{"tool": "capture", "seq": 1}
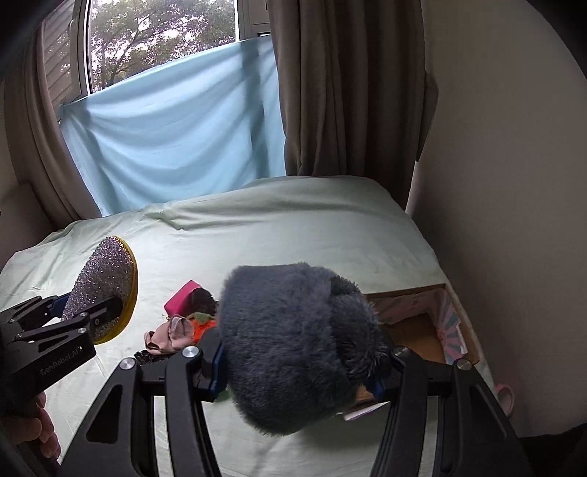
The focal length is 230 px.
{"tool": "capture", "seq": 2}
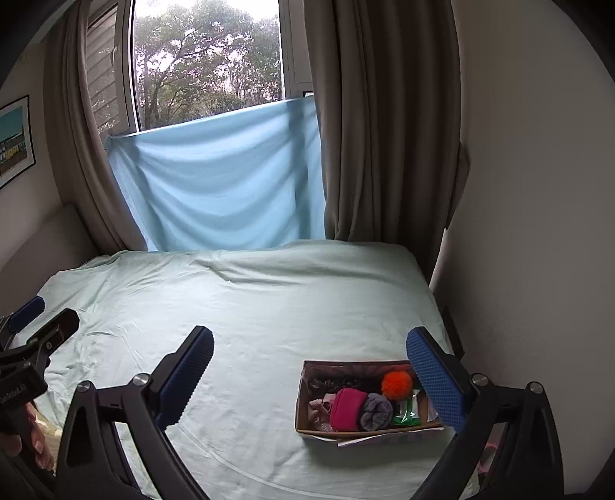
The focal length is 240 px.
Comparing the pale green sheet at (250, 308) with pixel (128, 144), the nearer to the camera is the pale green sheet at (250, 308).
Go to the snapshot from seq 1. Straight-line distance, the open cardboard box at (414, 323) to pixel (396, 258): 18.9 cm.
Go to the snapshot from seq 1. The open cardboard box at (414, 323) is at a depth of 39.7 cm.
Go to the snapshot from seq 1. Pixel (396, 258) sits 53.5 cm from the camera.
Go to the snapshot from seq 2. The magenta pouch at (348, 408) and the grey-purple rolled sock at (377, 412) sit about 6.3 cm from each other.
